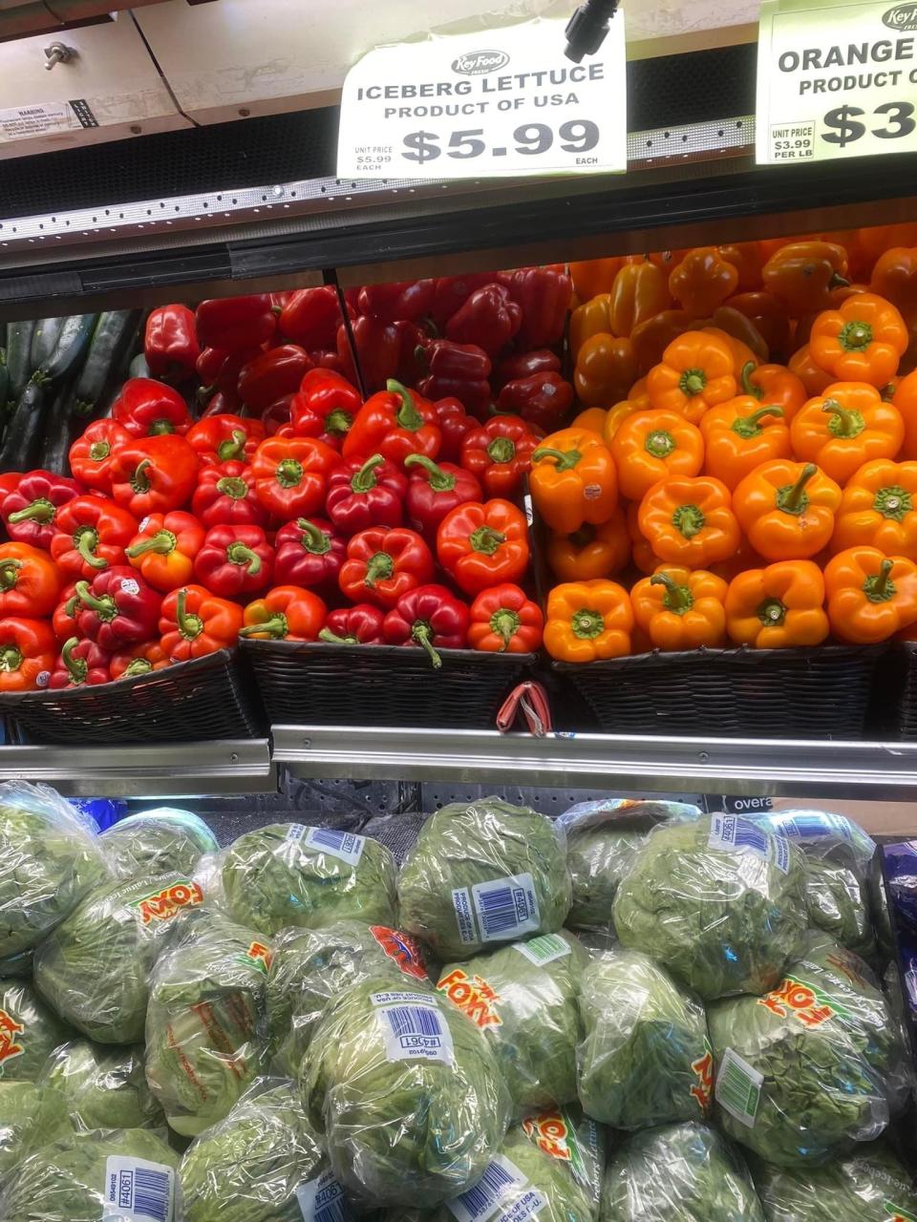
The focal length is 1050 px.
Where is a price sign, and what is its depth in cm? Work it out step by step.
Position in the image: (484, 107)
Endpoints: (343, 118), (624, 96)
Span in pixels = sqrt((624 - 343)^2 + (118 - 96)^2) = 282 px
Real span: about 18.2 cm
Depth = focal length * real span / span in pixels = 1050 * 18.2 / 282 = 67.8 cm
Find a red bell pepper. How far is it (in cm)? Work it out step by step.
Position in the image: (394, 427)
Endpoints: (344, 439), (437, 417)
Span in pixels = sqrt((437 - 344)^2 + (439 - 417)^2) = 96 px
Real span: about 9.5 cm
Depth = focal length * real span / span in pixels = 1050 * 9.5 / 96 = 103.9 cm
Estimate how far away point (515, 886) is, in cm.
79.8
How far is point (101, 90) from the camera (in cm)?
75.5
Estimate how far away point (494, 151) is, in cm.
67.5
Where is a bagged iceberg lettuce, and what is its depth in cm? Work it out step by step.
Position in the image: (402, 1094)
Endpoints: (361, 981), (444, 1199)
Span in pixels = sqrt((444 - 361)^2 + (1199 - 981)^2) = 233 px
Real span: about 14.3 cm
Depth = focal length * real span / span in pixels = 1050 * 14.3 / 233 = 64.4 cm
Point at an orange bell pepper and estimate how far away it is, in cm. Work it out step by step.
Position in the image: (846, 429)
Endpoints: (791, 440), (902, 418)
Span in pixels = sqrt((902 - 791)^2 + (440 - 418)^2) = 113 px
Real span: about 9.2 cm
Depth = focal length * real span / span in pixels = 1050 * 9.2 / 113 = 85.5 cm
